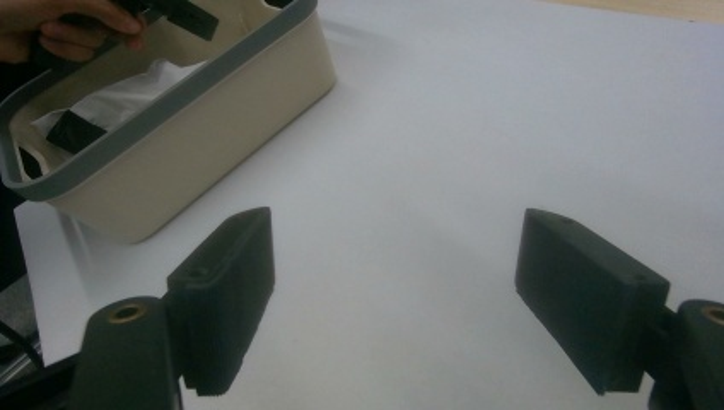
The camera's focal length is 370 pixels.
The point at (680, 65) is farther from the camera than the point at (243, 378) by two inches.
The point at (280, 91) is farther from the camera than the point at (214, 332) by ten inches.
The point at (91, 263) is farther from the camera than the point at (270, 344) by three inches.
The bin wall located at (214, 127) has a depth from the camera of eleven inches.
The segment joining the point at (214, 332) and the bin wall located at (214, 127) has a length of ten inches.
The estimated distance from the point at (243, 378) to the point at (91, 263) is seven inches.
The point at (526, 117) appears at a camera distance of eleven inches.
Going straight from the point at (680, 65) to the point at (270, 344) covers thirteen inches.
